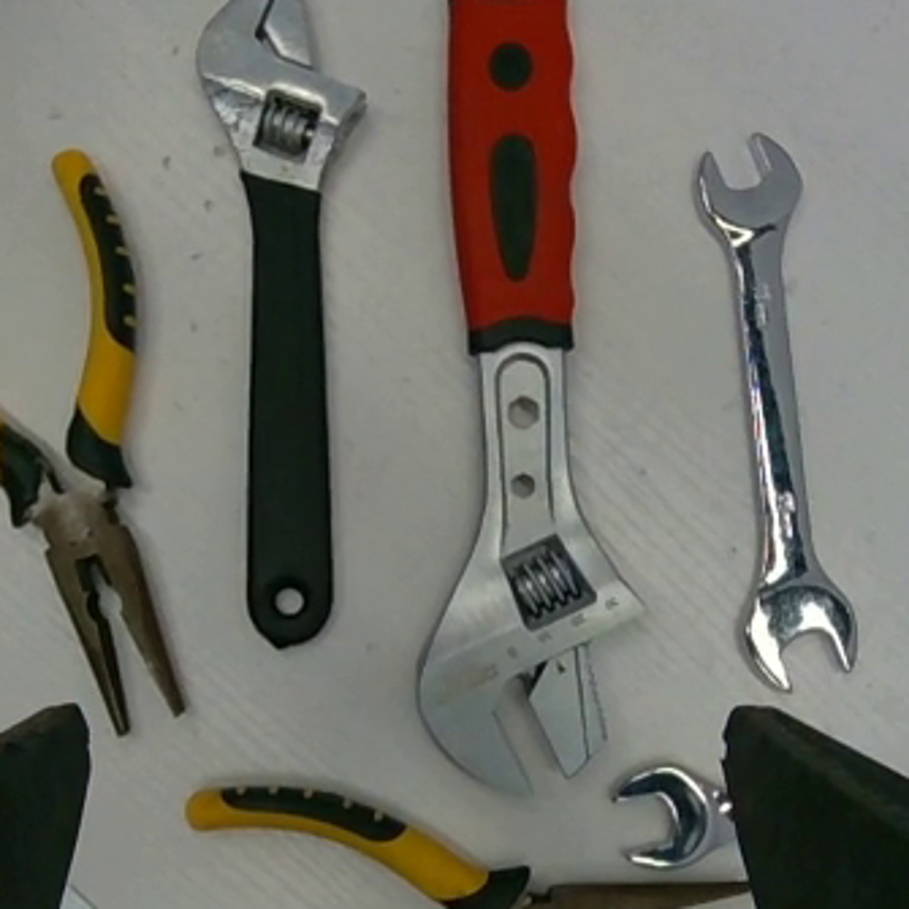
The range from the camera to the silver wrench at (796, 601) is thirty centimetres.
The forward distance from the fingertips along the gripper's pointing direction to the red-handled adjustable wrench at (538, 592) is eleven centimetres.
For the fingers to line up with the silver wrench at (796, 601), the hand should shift eleven centimetres right.
